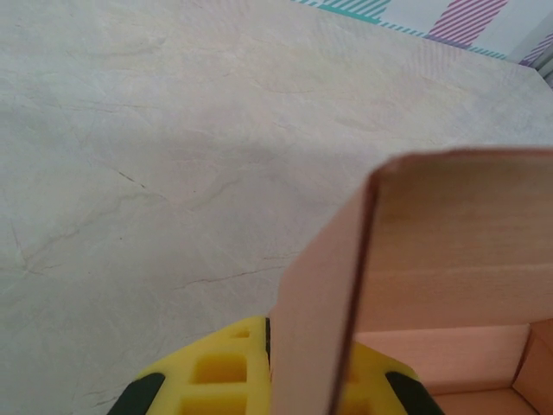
How far does pixel column 396, row 346 lie from the point of view of this shot? No need to be exact.
Around 166mm
What depth would a depth sensor at the camera report for pixel column 226, row 106? No need to be exact.
Around 256mm
Tell me the distance from the camera to pixel column 353, row 79. No need to be exact.
Around 337mm
which one is more distant pixel column 173, row 159 or pixel column 27, row 299
Pixel column 173, row 159
What depth does the camera see pixel column 446, row 351 at? No need to be exact.
Around 171mm
